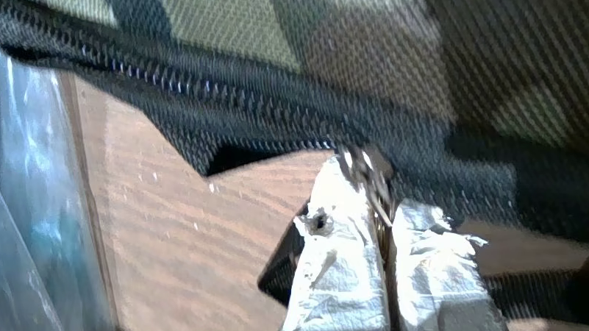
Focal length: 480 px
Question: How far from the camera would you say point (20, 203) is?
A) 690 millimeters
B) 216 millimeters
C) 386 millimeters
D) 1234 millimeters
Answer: C) 386 millimeters

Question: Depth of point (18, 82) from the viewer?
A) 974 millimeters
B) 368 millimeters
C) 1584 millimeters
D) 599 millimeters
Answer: B) 368 millimeters

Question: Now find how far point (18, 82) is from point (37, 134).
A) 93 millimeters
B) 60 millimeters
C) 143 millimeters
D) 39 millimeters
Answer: D) 39 millimeters

